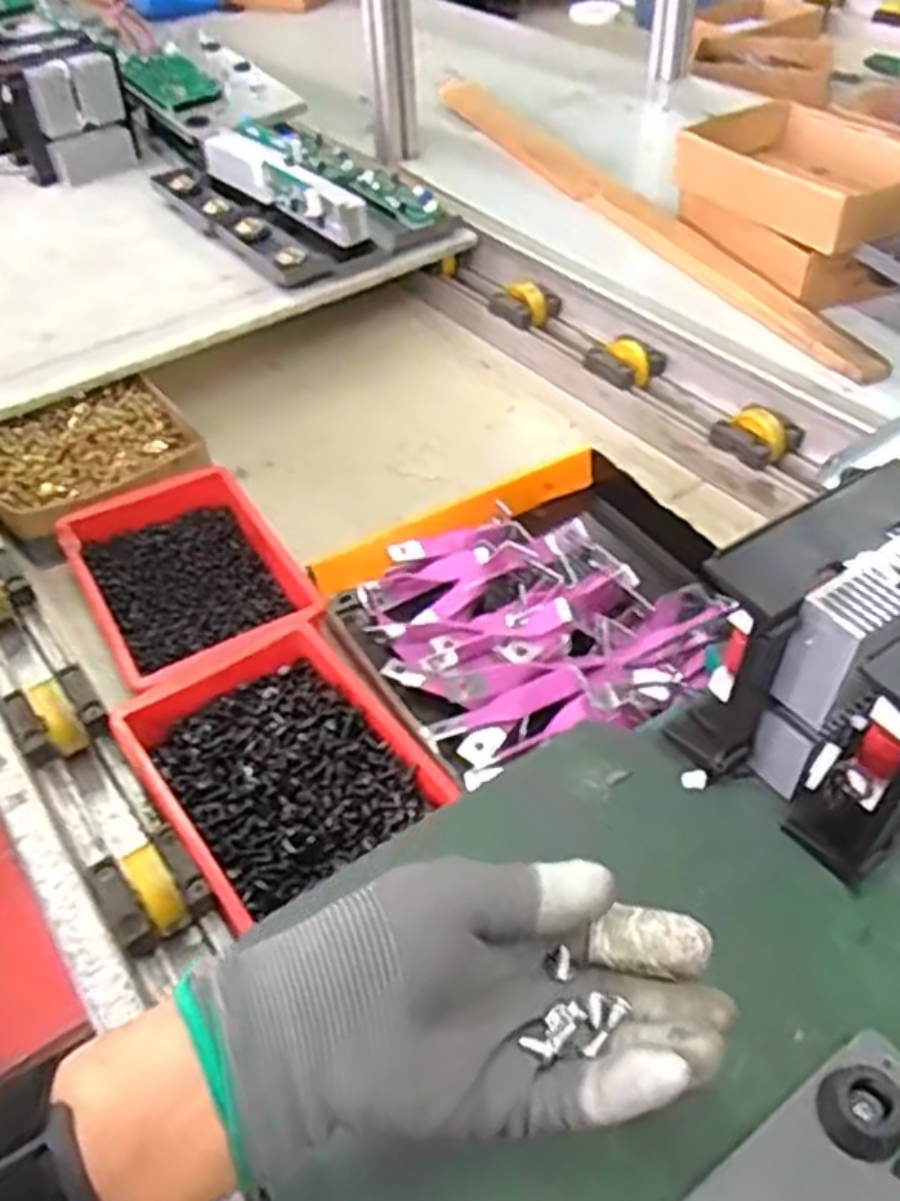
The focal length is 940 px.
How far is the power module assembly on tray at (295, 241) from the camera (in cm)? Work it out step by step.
Endpoints: (156, 118), (422, 247)
Real span ≈ 31.3 cm
Span in pixels = √((422 − 156)² + (247 − 118)²) = 296 px
Depth = focal length × real span ÷ span in pixels = 940 × 31.3 ÷ 296 = 99.4 cm
